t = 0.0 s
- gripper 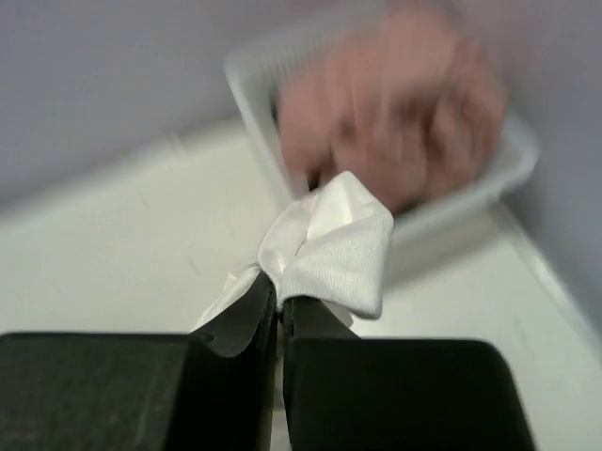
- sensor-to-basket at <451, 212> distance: 14.4 inches
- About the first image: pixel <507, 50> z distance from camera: 15.8 inches
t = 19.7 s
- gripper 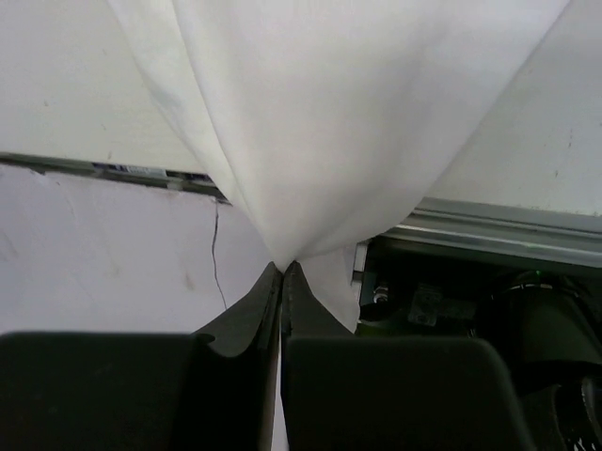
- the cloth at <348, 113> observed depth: 6.9 inches
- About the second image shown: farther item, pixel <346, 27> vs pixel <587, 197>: Pixel <587, 197>
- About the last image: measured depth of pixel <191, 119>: 7.5 inches
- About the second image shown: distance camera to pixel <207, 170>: 7.8 inches
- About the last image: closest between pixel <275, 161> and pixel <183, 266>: Pixel <275, 161>
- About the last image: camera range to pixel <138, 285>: 11.5 inches
